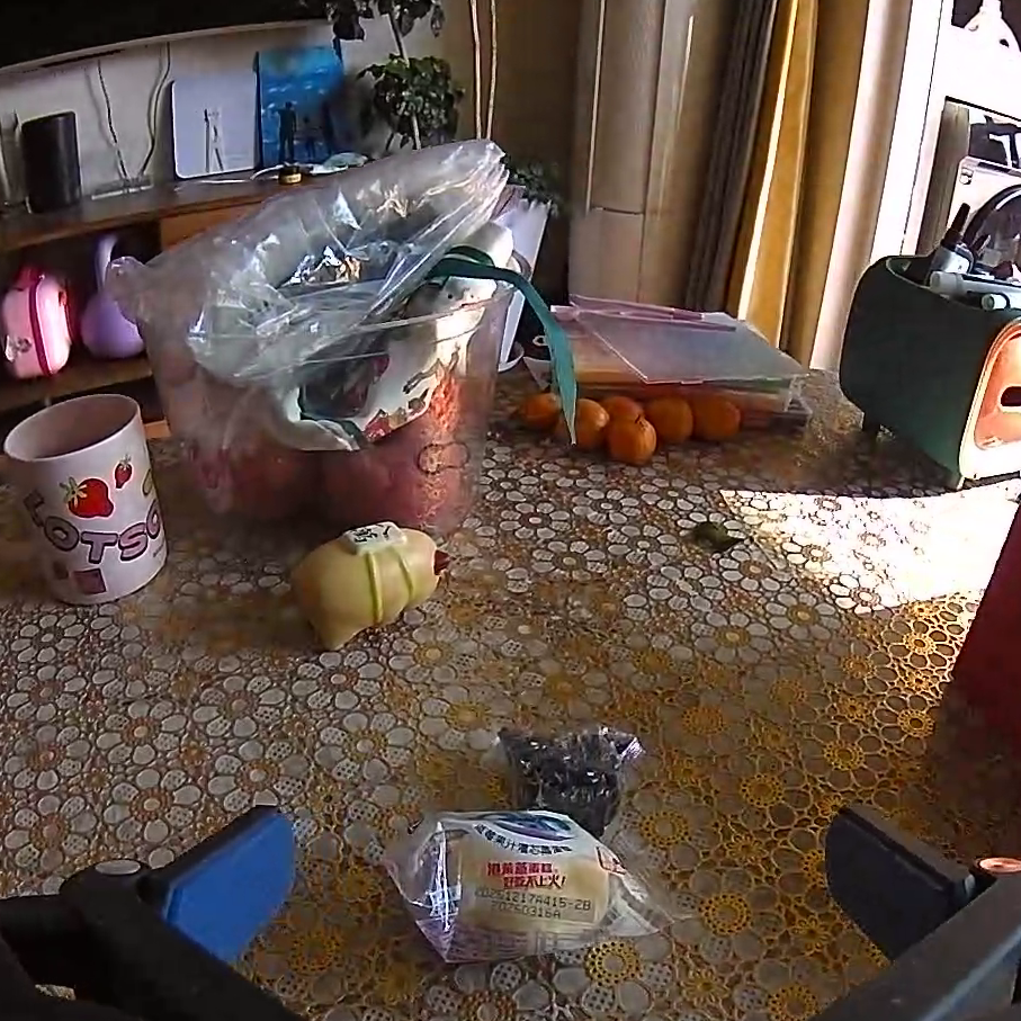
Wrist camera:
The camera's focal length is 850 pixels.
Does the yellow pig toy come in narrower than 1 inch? No.
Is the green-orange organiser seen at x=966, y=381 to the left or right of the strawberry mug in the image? Right.
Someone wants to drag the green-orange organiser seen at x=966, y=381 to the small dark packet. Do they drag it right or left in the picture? Left.
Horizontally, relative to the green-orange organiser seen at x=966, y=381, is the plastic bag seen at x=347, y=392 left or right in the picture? Left.
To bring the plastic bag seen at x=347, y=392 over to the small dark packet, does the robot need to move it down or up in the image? Down.
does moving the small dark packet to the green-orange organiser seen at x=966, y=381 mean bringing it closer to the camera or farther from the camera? Farther.
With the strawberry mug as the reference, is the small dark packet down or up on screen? Down.
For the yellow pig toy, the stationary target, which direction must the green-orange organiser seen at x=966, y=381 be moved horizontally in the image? Left.
